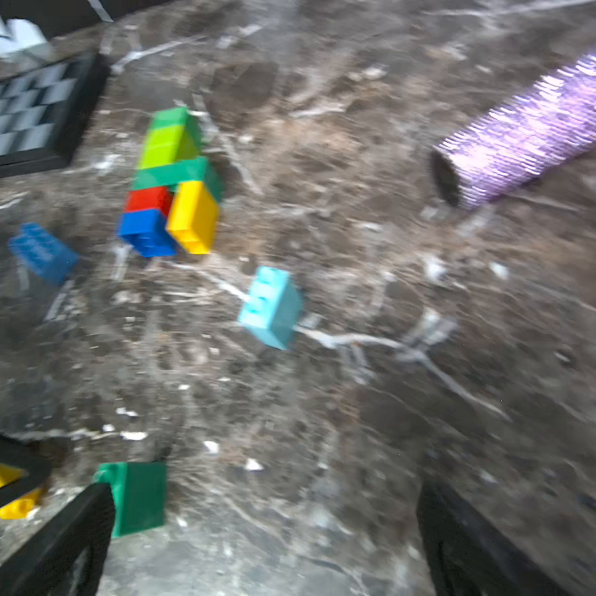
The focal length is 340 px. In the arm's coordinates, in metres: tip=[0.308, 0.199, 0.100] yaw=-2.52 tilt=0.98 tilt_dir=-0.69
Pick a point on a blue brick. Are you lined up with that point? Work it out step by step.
Blue brick: pixel (144, 232)
Where the gripper would land if lowered vertically: (323, 494)
Offset right in the picture ~ -0.113 m
Offset up in the picture ~ 0.157 m
Picture right, in the arm's axes = (cos(yaw), sin(yaw)) = (cos(-2.52), sin(-2.52)) = (-0.813, -0.582)
Picture up, in the arm's axes = (-sin(yaw), cos(yaw)) = (0.582, -0.813)
Move = offset right * picture right + offset up * picture up = -0.113 * (-0.813, -0.582) + 0.157 * (0.582, -0.813) = (0.183, -0.062) m
New position = tip + move = (0.308, 0.199) + (0.183, -0.062) = (0.491, 0.137) m
Length of the move = sqrt(0.183**2 + (-0.062)**2) = 0.193 m
Lined up (within 0.02 m)? 0.193 >= 0.02, so no
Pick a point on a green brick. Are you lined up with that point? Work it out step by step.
Green brick: pixel (137, 481)
Where the gripper would land if lowered vertically: (323, 494)
Offset right in the picture ~ -0.094 m
Offset up in the picture ~ 0.005 m
Picture right, in the arm's axes = (cos(yaw), sin(yaw)) = (cos(-2.52), sin(-2.52)) = (-0.813, -0.582)
Picture up, in the arm's axes = (-sin(yaw), cos(yaw)) = (0.582, -0.813)
Move = offset right * picture right + offset up * picture up = -0.094 * (-0.813, -0.582) + 0.005 * (0.582, -0.813) = (0.079, 0.051) m
New position = tip + move = (0.308, 0.199) + (0.079, 0.051) = (0.387, 0.250) m
Length of the move = sqrt(0.079**2 + 0.051**2) = 0.094 m
Lined up (within 0.02 m)? 0.094 >= 0.02, so no
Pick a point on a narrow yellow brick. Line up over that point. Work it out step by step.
Narrow yellow brick: pixel (193, 214)
Where the gripper would land if lowered vertically: (323, 494)
Offset right in the picture ~ -0.071 m
Offset up in the picture ~ 0.160 m
Picture right, in the arm's axes = (cos(yaw), sin(yaw)) = (cos(-2.52), sin(-2.52)) = (-0.813, -0.582)
Picture up, in the arm's axes = (-sin(yaw), cos(yaw)) = (0.582, -0.813)
Move = offset right * picture right + offset up * picture up = -0.071 * (-0.813, -0.582) + 0.160 * (0.582, -0.813) = (0.151, -0.089) m
New position = tip + move = (0.308, 0.199) + (0.151, -0.089) = (0.459, 0.110) m
Length of the move = sqrt(0.151**2 + (-0.089)**2) = 0.175 m
Lined up to begin with (within 0.02 m)? 0.175 >= 0.02, so no
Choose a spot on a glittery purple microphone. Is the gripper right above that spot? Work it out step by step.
Glittery purple microphone: pixel (525, 122)
Where the gripper would land if lowered vertically: (323, 494)
Offset right in the picture ~ 0.120 m
Offset up in the picture ~ 0.152 m
Picture right, in the arm's axes = (cos(yaw), sin(yaw)) = (cos(-2.52), sin(-2.52)) = (-0.813, -0.582)
Picture up, in the arm's axes = (-sin(yaw), cos(yaw)) = (0.582, -0.813)
Move = offset right * picture right + offset up * picture up = 0.120 * (-0.813, -0.582) + 0.152 * (0.582, -0.813) = (-0.009, -0.193) m
New position = tip + move = (0.308, 0.199) + (-0.009, -0.193) = (0.299, 0.006) m
Length of the move = sqrt((-0.009)**2 + (-0.193)**2) = 0.193 m
Lined up (within 0.02 m)? 0.193 >= 0.02, so no
